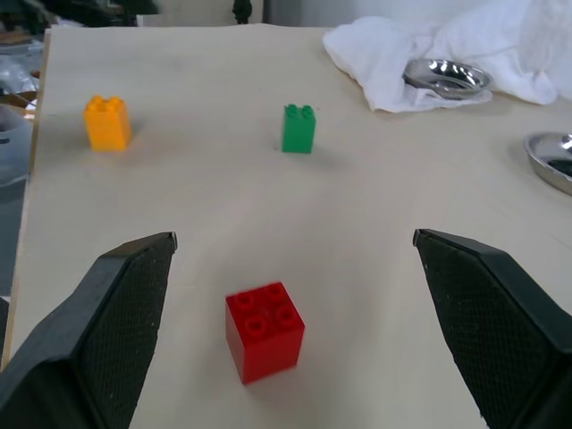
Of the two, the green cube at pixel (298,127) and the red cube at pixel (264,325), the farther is the green cube.
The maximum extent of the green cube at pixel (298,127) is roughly 4 centimetres.
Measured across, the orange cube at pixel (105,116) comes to 4 centimetres.
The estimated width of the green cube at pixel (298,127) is 3 centimetres.
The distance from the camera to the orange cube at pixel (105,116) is 32 centimetres.
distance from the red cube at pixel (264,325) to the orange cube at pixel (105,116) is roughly 26 centimetres
